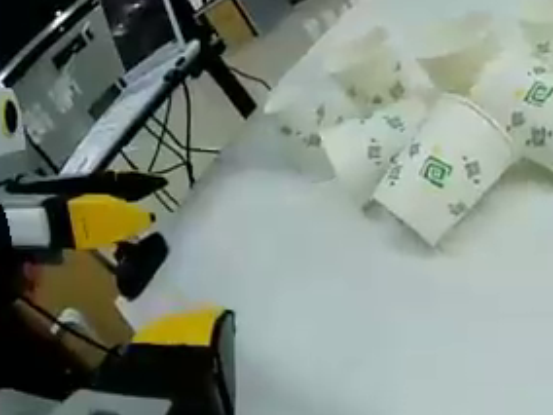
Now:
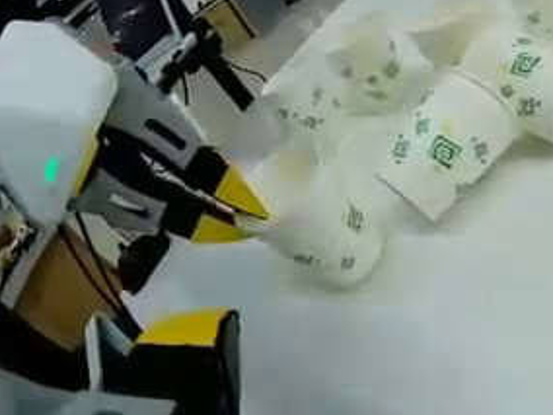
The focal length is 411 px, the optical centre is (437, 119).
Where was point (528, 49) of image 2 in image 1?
[542, 78]
